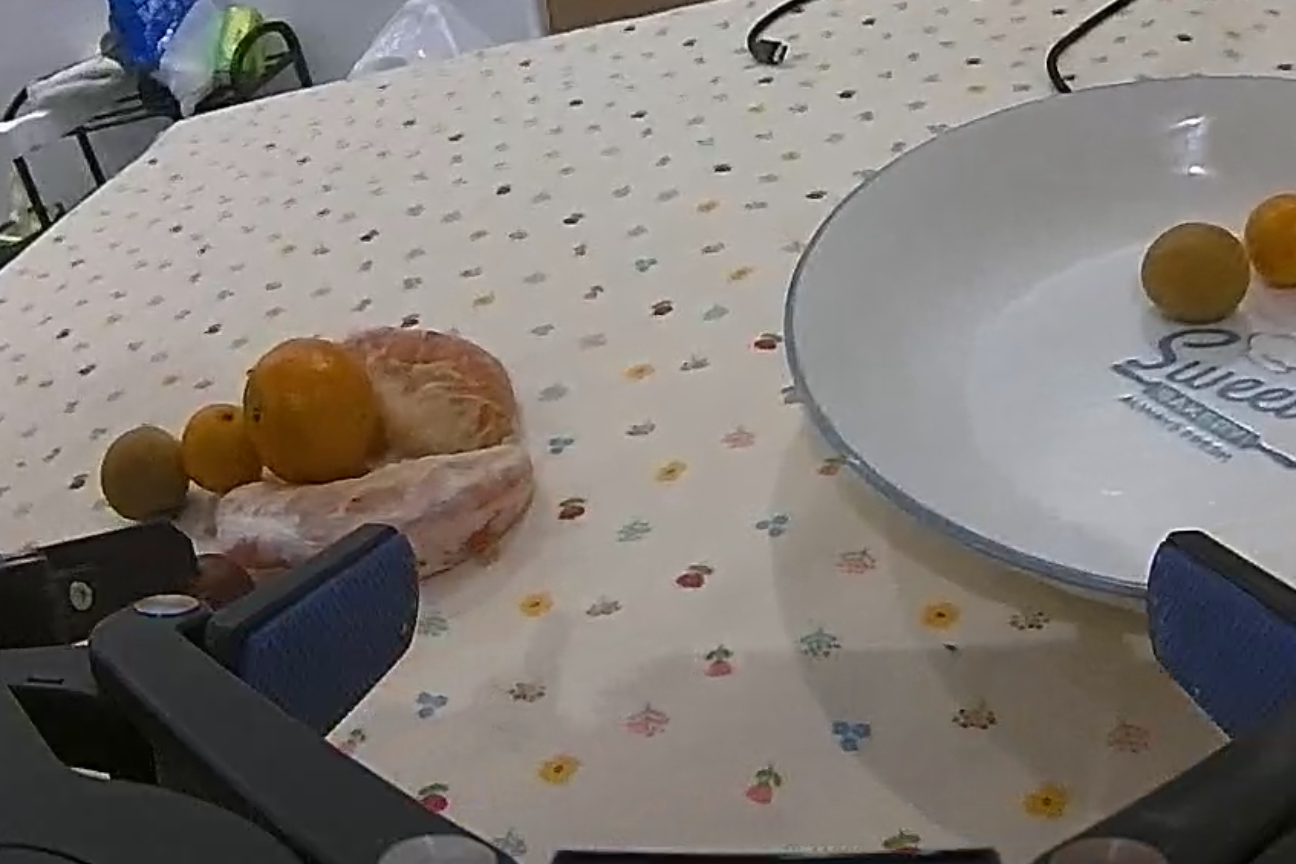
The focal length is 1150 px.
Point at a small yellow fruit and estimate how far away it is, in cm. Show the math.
Position in the image: (1198, 271)
Endpoints: (1195, 222), (1195, 323)
Apparent size = 323 - 222 = 101 px
Real size ≈ 2.5 cm
Depth = focal length · real size / apparent size = 1150 · 2.5 / 101 = 28.5 cm
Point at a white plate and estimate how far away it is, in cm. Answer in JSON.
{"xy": [960, 306], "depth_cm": 29.4}
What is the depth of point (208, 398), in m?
0.348
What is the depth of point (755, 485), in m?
0.265
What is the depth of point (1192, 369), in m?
0.266
